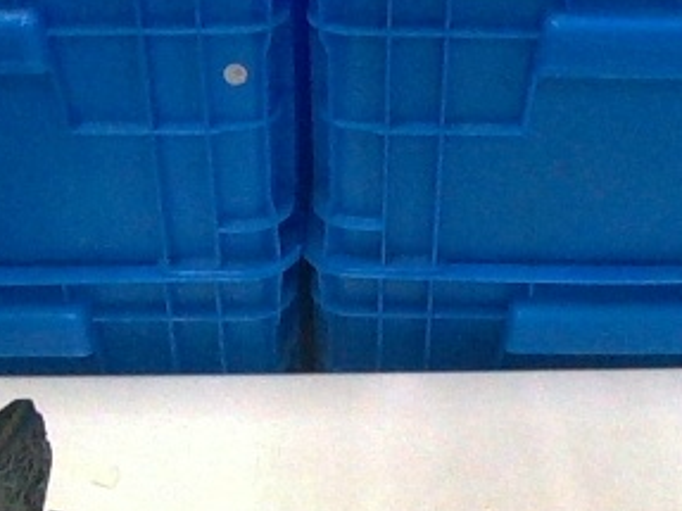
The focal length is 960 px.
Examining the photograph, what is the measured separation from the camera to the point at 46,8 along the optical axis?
0.410m

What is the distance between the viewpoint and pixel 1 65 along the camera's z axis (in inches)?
16.28

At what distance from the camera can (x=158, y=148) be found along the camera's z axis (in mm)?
450

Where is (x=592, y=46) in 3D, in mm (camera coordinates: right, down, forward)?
(108, -90, 409)

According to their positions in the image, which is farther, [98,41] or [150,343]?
[150,343]

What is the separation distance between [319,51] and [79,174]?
5.02 inches

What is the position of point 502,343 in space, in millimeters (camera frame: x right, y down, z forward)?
(85, 46, 506)

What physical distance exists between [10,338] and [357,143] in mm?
204

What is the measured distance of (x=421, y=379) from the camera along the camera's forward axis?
499 mm

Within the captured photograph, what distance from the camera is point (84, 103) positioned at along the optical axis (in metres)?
0.437

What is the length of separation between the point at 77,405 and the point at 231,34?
203 millimetres

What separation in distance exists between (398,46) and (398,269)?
4.63 inches

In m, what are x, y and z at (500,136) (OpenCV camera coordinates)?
(0.075, -0.056, 0.451)

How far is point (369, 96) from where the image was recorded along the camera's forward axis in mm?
442

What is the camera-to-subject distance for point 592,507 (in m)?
0.427

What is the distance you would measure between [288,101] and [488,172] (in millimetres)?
102

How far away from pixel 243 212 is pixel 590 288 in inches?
7.17

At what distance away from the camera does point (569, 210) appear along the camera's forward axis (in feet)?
1.554

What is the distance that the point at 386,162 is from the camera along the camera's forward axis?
1.500ft
